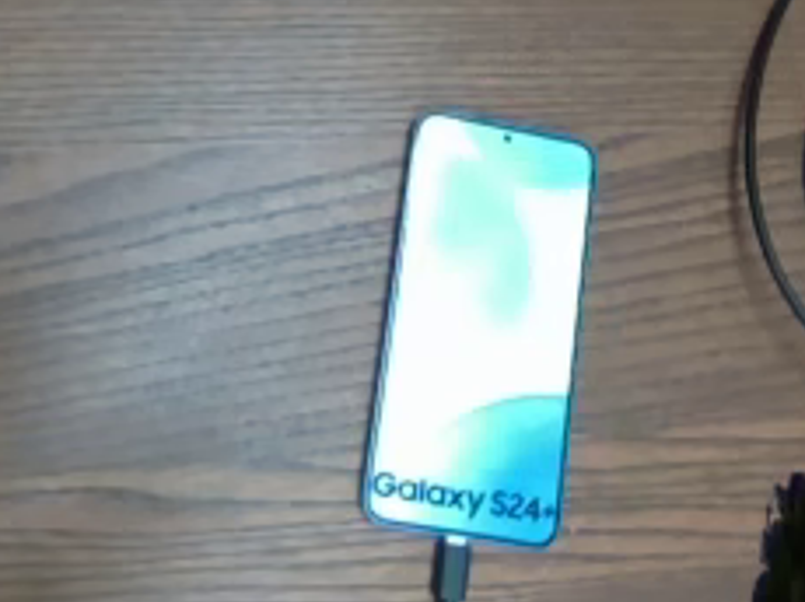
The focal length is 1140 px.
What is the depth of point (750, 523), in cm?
44.3
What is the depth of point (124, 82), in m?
0.44
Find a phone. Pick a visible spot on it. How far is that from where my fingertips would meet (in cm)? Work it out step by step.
Where the fingertips would meet: pixel (226, 551), depth ≈ 9.5 cm
Phone: pixel (495, 215), depth ≈ 44.6 cm
Ahead = object depth - fingertip depth = 44.6 - 9.5 = 35.1 cm
Right of the fingertips ≈ 10.2 cm
Down from the fingertips ≈ -0.8 cm
Total distance = √(ahead² + right² + down²) = √(35.1² + 10.2² + (-0.8)²) = 36.6 cm
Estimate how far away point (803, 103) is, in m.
0.48
